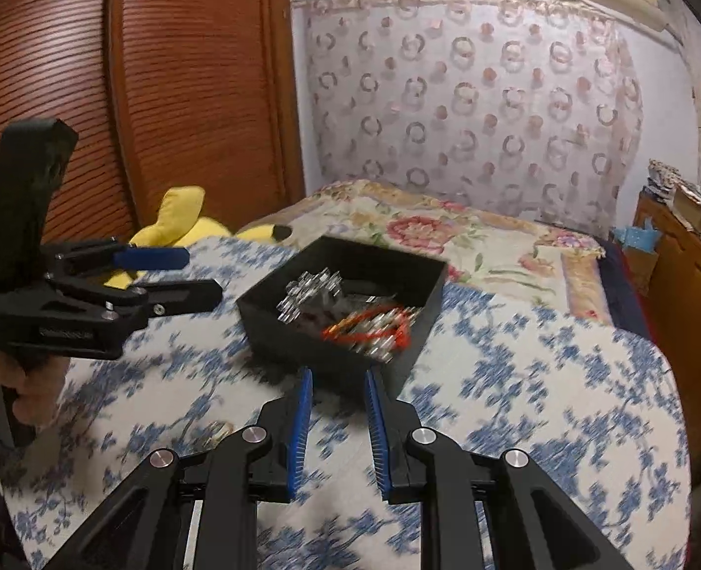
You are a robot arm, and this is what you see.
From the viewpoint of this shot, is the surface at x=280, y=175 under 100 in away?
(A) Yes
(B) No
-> A
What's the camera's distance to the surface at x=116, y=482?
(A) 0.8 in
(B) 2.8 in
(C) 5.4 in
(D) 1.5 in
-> C
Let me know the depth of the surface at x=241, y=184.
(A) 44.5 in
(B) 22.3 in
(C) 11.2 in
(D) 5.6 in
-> A
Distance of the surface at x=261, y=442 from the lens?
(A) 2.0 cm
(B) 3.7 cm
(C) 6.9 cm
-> C
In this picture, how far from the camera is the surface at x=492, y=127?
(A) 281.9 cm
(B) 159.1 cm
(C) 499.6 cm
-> B
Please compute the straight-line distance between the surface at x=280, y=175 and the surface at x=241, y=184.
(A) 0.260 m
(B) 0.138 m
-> A
